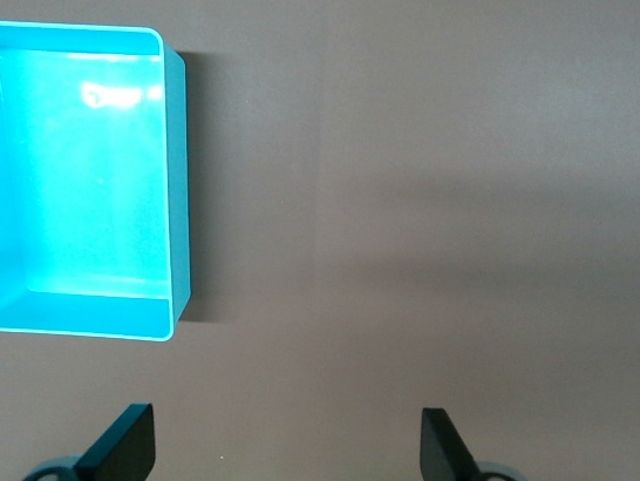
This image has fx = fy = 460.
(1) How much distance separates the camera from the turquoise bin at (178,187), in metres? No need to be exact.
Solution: approximately 0.52 metres
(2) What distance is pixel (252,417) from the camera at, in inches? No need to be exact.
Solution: approximately 25 inches
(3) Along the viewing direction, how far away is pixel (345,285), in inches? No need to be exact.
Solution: approximately 23 inches
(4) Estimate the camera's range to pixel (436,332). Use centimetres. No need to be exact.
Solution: approximately 60 centimetres
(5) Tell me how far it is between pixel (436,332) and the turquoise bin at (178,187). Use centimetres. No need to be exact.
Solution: approximately 37 centimetres
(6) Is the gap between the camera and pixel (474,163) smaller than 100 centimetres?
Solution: yes
